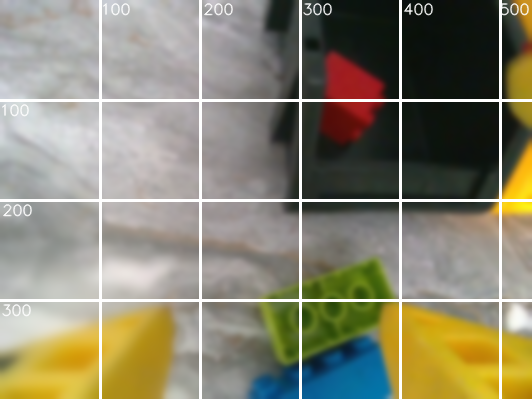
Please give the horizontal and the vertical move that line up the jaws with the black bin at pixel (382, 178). Right: 54 millimetres, then up: 11 millimetres
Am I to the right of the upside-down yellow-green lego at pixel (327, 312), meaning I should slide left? No
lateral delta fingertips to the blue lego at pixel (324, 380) Right: 21 millimetres
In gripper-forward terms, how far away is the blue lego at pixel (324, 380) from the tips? 22 millimetres
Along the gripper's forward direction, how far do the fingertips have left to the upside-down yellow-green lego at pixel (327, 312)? 55 millimetres
